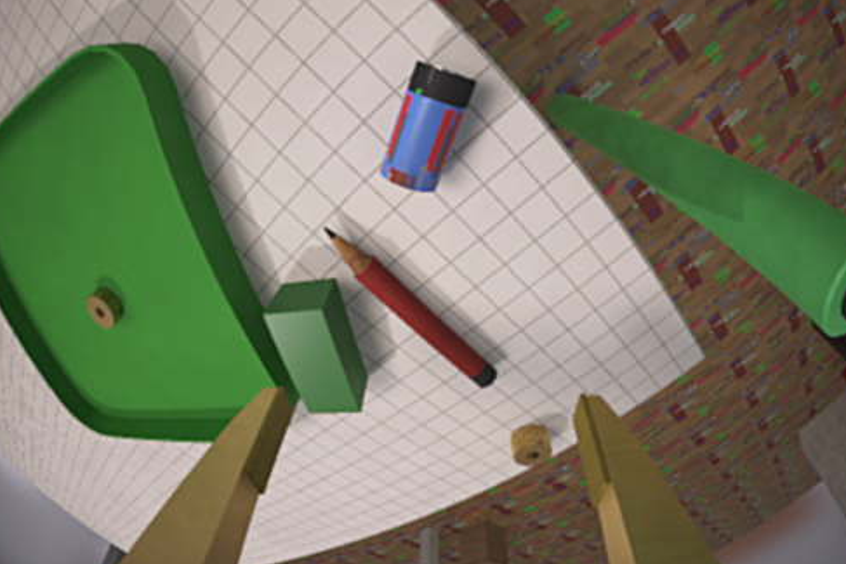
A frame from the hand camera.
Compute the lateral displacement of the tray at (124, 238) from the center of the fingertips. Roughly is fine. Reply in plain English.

The sideways correction needed to align the end effector with the tray is 19 centimetres to the left.

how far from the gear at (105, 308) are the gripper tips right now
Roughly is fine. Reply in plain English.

The gear at (105, 308) sits 23 centimetres from the gripper's fingertips.

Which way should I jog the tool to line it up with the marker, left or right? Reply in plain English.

To line up with the marker, the gripper must shift left.

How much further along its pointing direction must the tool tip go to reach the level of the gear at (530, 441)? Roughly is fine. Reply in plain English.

Projected onto the approach axis, the distance from the fingertips to the gear at (530, 441) comes to 7 centimetres.

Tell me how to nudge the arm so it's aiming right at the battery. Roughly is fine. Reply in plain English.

Centering the claw on the battery means moving it 0 centimetres to the left and 8 centimetres up.

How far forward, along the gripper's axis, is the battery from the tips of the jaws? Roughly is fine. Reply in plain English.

The forward offset of the battery from the gripper's fingertips along the tool axis is 6 centimetres.

